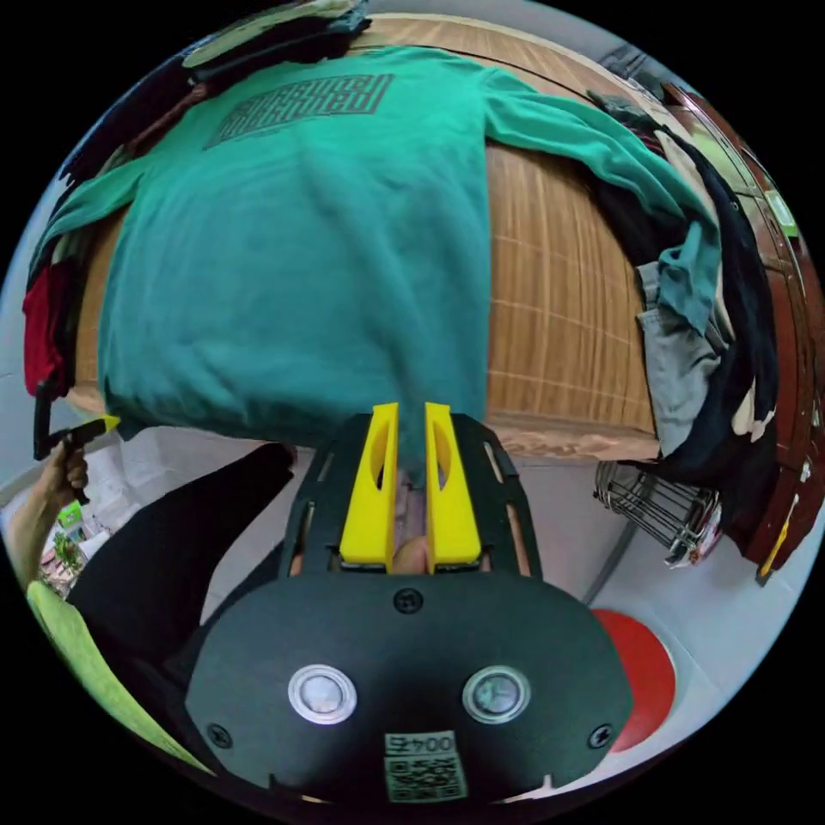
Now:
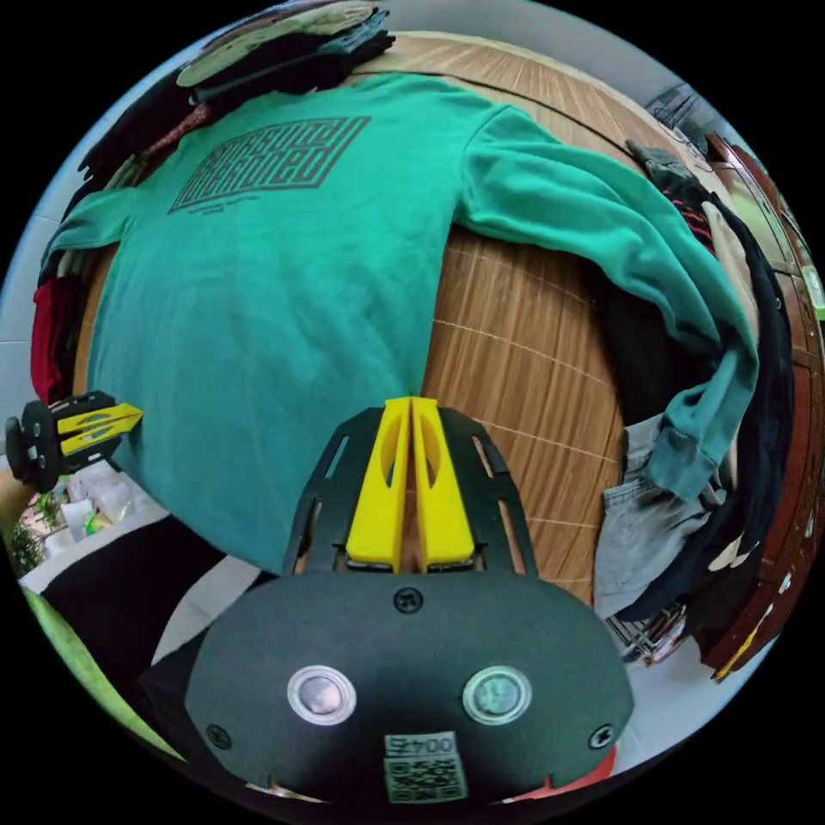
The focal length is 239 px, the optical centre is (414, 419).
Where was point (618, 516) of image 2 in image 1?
[653, 335]
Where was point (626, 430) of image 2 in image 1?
[636, 269]
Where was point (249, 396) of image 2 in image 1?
[351, 240]
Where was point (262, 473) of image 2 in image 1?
[370, 304]
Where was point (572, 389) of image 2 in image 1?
[592, 238]
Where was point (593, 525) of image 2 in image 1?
[637, 344]
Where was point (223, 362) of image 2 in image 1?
[314, 223]
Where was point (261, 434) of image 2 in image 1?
[368, 267]
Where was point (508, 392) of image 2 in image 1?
[553, 234]
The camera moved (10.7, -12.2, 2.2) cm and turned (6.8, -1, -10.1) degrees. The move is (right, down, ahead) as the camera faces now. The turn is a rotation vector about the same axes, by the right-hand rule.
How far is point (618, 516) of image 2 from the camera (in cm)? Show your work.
In image 1: (653, 335)
Lens distortion: too large to triangulate
Depth by eye: about 17.5 cm
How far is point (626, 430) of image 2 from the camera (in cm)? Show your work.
In image 1: (636, 269)
Lens distortion: too large to triangulate
Depth by eye: about 17.2 cm
